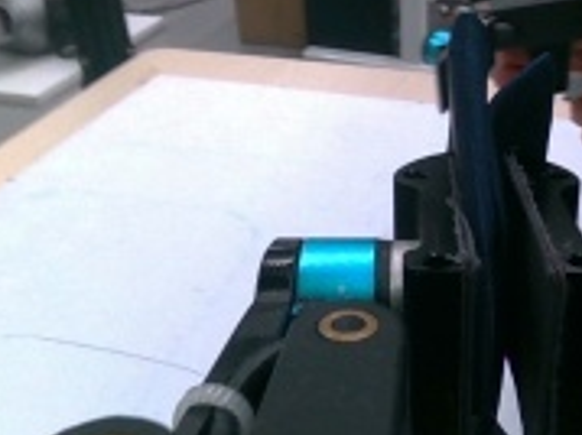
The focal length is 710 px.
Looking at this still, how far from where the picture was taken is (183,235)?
0.465 meters

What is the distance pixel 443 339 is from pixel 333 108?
20.77 inches

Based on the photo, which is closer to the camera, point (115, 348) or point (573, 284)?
point (573, 284)

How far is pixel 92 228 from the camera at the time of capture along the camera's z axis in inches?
18.86

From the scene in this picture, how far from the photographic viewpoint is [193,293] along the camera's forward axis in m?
0.416

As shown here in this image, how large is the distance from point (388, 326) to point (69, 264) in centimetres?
40.5

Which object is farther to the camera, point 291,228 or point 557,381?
point 291,228

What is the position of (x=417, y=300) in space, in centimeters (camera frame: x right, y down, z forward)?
(1.5, 1.0, 8.1)

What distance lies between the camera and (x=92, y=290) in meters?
0.428

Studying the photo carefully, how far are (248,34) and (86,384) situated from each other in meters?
2.208

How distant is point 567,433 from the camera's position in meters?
0.082

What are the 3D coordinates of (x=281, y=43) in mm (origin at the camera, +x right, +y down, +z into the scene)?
(-26, -592, 2414)

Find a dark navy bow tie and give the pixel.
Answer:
(469, 118)

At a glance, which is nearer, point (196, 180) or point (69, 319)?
point (69, 319)

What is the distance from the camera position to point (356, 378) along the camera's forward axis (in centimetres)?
6.4

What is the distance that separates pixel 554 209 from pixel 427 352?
27 mm

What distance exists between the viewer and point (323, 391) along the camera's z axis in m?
0.063

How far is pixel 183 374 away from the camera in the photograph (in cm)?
36.6
